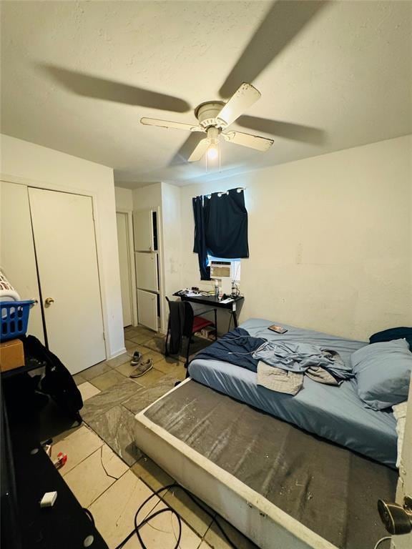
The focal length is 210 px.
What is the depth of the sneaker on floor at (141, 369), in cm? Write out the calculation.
Opposite edges: (130, 377), (151, 361)
Actual span ≈ 33.5 cm
Span in the image = √((151 - 130)² + (377 - 361)²) = 26 px
Depth = focal length · actual span / span in the image = 210 · 33.5 / 26 = 270.6 cm
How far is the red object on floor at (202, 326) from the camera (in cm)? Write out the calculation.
Opposite edges: (192, 324), (213, 324)
Actual span ≈ 30.2 cm
Span in the image = 213 - 192 = 21 px
Depth = focal length · actual span / span in the image = 210 · 30.2 / 21 = 302.0 cm
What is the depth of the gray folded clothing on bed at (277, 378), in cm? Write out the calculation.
Opposite edges: (256, 373), (303, 387)
Actual span ≈ 36.3 cm
Span in the image = √((303 - 256)² + (387 - 373)²) = 49 px
Depth = focal length · actual span / span in the image = 210 · 36.3 / 49 = 155.6 cm
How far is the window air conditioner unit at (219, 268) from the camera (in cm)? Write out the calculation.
Opposite edges: (210, 269), (231, 269)
Actual span ≈ 34.0 cm
Span in the image = 231 - 210 = 21 px
Depth = focal length · actual span / span in the image = 210 · 34.0 / 21 = 340.0 cm
